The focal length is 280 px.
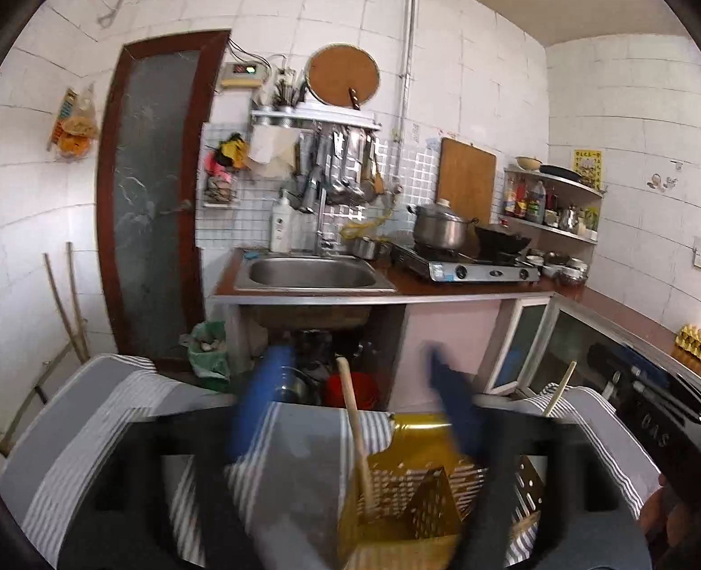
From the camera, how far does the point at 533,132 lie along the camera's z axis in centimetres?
146.9

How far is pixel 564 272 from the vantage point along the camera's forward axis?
131.6cm

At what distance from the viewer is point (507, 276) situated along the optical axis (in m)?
1.094

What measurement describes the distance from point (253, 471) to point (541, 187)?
192.7cm

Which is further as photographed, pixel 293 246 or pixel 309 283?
pixel 293 246

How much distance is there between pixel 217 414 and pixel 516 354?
151.4cm

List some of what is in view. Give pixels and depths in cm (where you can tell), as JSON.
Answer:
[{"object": "wooden chopstick", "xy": [354, 420]}, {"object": "yellow perforated utensil holder", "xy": [408, 501]}, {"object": "grey striped cloth", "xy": [107, 420]}, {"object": "red bucket", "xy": [358, 388]}, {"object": "pot", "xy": [444, 227], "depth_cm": 105.1}, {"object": "steel sink", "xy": [313, 274], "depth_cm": 107.9}]

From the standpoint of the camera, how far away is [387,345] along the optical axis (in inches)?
41.26

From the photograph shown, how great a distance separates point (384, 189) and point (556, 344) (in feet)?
3.992

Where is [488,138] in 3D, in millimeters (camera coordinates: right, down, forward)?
(850, -901, 1389)

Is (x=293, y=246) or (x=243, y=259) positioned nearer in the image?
(x=243, y=259)

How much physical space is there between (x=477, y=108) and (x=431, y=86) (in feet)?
1.137

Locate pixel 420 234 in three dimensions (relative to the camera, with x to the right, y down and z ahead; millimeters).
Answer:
(290, -208, 1111)

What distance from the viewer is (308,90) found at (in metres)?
1.051

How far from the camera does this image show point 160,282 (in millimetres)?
1182

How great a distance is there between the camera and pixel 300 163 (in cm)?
112.7

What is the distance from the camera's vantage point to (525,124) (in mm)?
1428

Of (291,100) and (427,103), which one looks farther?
(427,103)
